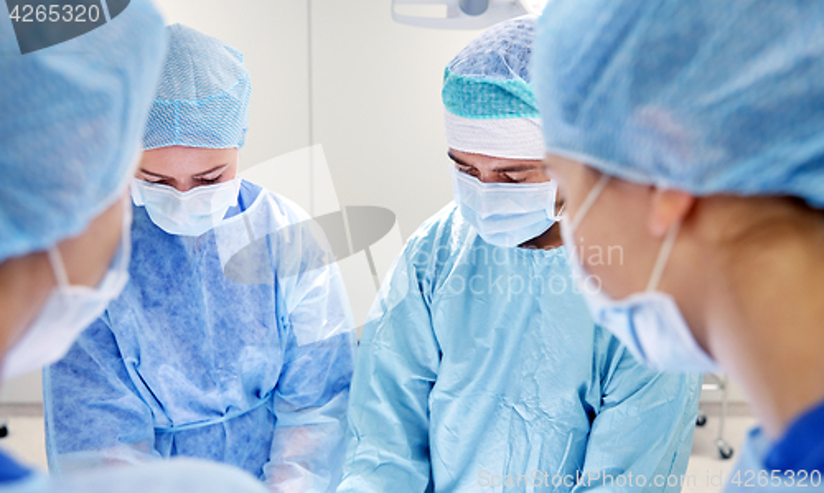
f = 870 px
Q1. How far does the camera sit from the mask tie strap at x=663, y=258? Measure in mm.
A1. 684mm

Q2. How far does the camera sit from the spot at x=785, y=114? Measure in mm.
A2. 621mm

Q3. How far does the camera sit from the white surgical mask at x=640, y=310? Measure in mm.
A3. 712mm

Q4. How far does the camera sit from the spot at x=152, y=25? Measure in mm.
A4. 718mm

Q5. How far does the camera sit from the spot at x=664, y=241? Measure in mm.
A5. 680mm

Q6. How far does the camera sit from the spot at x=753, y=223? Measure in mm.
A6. 640mm

